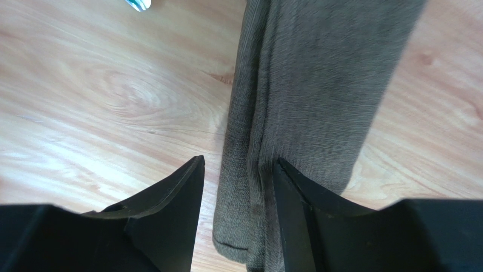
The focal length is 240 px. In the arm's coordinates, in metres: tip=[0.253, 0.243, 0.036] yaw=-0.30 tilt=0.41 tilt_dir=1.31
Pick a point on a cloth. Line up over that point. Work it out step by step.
Cloth: at (321, 46)
Going straight down, the gripper lands at: (237, 155)
Error right in the image: about 0.048 m
Error up in the image: about 0.065 m
Image right, in the arm's axes = (cos(yaw), sin(yaw)) = (cos(-0.30), sin(-0.30)) = (0.955, -0.296)
Image up, in the arm's axes = (-sin(yaw), cos(yaw)) = (0.296, 0.955)
Move = error right * image right + error up * image up = 0.048 * (0.955, -0.296) + 0.065 * (0.296, 0.955) = (0.065, 0.048) m
New position = tip + move = (0.253, 0.243) + (0.065, 0.048) = (0.318, 0.291) m
Distance to move = sqrt(0.065^2 + 0.048^2) = 0.081 m
Lined up before the move (within 0.02 m)? 0.081 >= 0.02, so no
